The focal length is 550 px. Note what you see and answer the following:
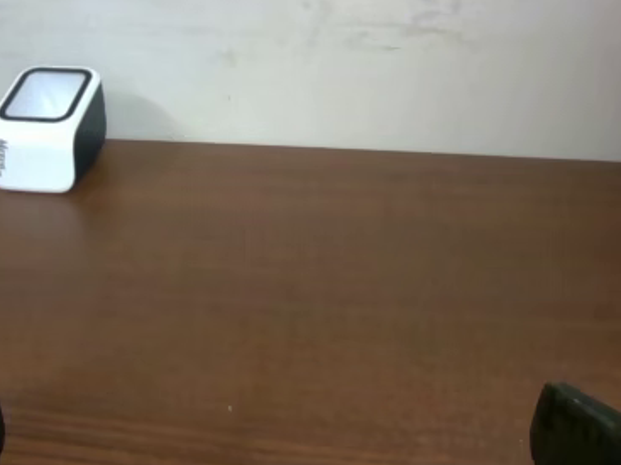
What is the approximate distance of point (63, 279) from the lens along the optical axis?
397 millimetres

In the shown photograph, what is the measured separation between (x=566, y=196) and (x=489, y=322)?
0.778 ft

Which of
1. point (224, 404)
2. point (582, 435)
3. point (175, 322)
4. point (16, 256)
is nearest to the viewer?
point (582, 435)

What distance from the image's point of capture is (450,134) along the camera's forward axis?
24.95 inches

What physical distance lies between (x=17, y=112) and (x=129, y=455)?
1.207ft

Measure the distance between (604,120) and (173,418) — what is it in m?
0.564

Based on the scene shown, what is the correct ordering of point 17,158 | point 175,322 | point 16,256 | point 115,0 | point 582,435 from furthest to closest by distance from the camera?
point 115,0, point 17,158, point 16,256, point 175,322, point 582,435

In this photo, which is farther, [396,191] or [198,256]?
[396,191]

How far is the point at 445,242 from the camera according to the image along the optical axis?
0.475m

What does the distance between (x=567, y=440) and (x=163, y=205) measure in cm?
45.1

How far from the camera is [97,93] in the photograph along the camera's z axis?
532 millimetres

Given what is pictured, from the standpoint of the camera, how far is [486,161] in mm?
627

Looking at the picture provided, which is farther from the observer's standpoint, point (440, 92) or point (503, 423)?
point (440, 92)

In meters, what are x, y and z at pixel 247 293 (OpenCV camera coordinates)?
(-0.046, 0.044, 0.397)

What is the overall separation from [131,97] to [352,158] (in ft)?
0.857

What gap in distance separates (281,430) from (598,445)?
0.237 metres

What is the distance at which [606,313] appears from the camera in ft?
1.333

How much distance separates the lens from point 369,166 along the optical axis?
0.596m

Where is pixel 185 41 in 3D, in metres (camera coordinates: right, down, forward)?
(-0.135, -0.207, 0.575)

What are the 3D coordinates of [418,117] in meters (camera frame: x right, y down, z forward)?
(0.120, -0.130, 0.623)

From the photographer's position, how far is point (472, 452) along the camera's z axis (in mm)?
298

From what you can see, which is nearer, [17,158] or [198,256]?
[198,256]

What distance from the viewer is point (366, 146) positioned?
0.640 meters
